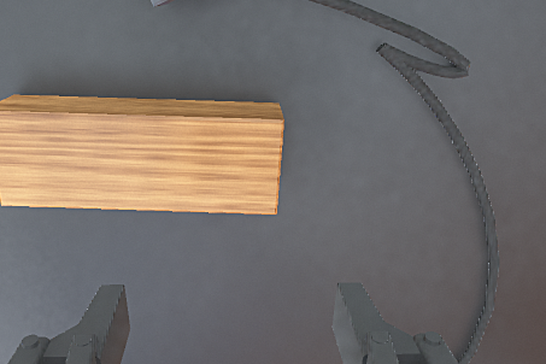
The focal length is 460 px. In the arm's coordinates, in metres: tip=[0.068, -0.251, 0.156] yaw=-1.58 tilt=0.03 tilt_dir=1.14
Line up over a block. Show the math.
Block: pixel (136, 153)
Where the gripper would land: (234, 190)
Offset right in the picture ≈ -0.045 m
Offset up in the picture ≈ 0.034 m
Picture right, in the arm's axes = (cos(yaw), sin(yaw)) = (cos(-1.58), sin(-1.58)) = (-0.009, -1.000)
Picture up, in the arm's axes = (-sin(yaw), cos(yaw)) = (1.000, -0.009)
Move = offset right × picture right + offset up × picture up = -0.045 × (-0.009, -1.000) + 0.034 × (1.000, -0.009) = (0.034, 0.045) m
Target = tip + move = (0.068, -0.251) + (0.034, 0.045) = (0.102, -0.206) m
Length of the move = √(0.034² + 0.045²) = 0.056 m
Lined up already (within 0.02 m)? 0.056 ≥ 0.02, so no
